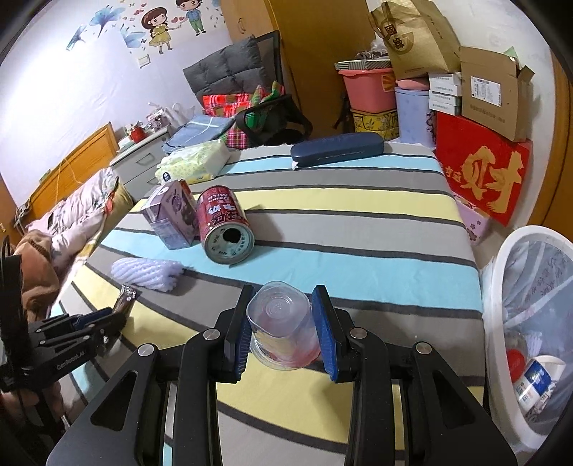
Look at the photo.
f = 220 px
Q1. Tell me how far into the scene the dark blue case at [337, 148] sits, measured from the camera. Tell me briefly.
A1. I'd estimate 29.9cm.

